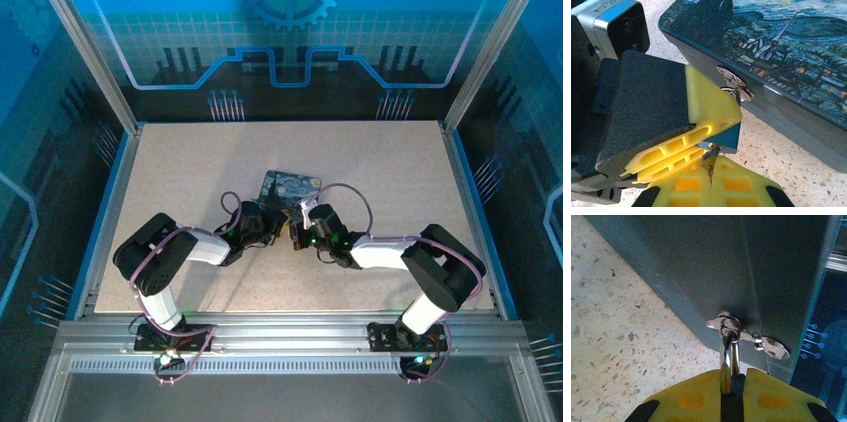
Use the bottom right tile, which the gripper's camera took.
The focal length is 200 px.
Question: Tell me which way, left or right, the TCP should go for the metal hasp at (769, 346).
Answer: The lateral correction needed for the metal hasp at (769, 346) is to the right.

